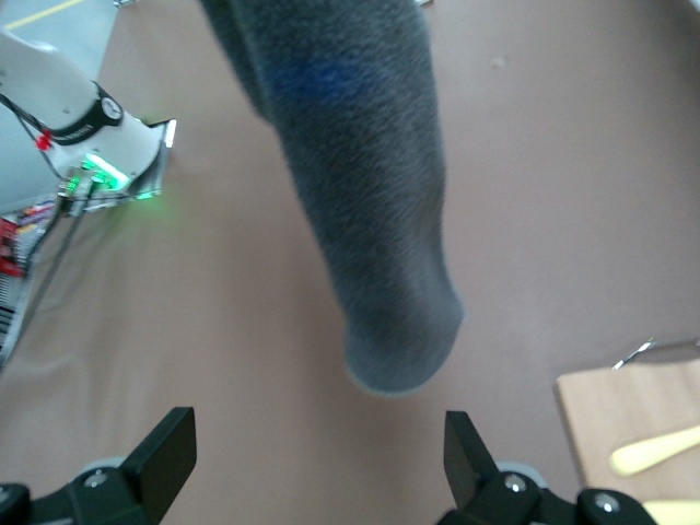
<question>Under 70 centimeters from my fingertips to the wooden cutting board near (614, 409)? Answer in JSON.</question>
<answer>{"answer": true}</answer>
